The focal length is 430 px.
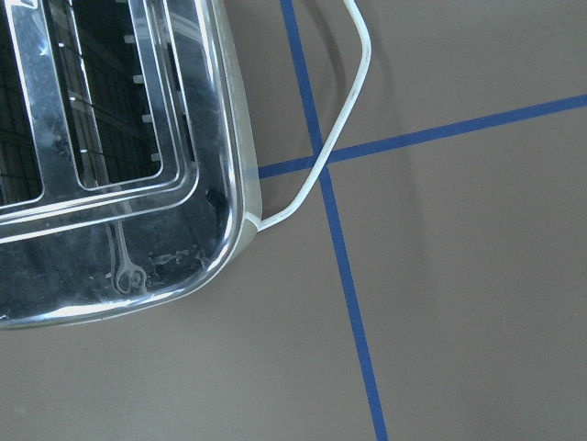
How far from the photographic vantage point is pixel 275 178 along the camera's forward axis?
1.205 ft

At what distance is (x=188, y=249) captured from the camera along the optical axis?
0.188 meters

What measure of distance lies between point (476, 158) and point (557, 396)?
0.226m

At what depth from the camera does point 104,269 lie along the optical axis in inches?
7.38

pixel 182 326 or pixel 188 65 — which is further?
pixel 182 326

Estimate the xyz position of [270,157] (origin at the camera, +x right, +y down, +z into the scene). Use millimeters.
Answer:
(-20, -56, 366)

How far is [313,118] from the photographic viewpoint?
36.5 centimetres

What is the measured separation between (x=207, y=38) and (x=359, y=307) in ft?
0.858

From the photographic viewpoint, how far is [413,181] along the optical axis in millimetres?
369

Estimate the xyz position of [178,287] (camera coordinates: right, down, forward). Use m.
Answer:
(-0.051, 0.029, 0.190)

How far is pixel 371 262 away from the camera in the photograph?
372 millimetres

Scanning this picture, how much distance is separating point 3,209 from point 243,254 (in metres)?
0.206

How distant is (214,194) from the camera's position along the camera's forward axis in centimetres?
18.7

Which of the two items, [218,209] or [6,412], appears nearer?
[218,209]

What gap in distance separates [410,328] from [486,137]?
179 millimetres

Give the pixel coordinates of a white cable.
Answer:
[345, 110]

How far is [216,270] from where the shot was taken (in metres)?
0.194
